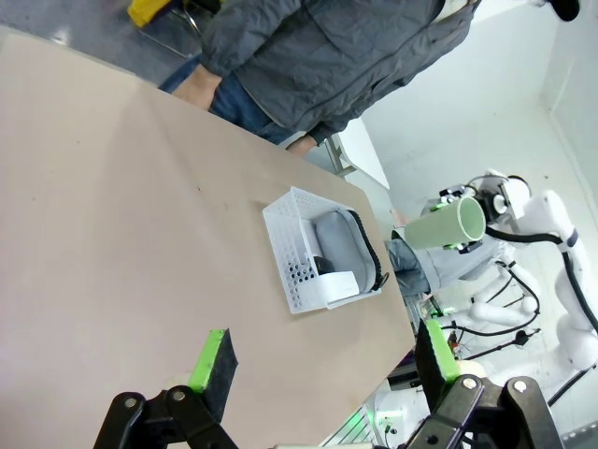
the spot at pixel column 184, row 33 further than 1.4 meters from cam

yes

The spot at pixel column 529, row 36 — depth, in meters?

1.907 meters

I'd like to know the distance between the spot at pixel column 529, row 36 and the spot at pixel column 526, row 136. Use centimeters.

109.6 centimeters

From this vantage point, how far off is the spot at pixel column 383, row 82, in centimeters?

73.4 centimeters

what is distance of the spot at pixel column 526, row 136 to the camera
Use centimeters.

272.3 centimeters

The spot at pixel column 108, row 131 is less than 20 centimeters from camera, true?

no

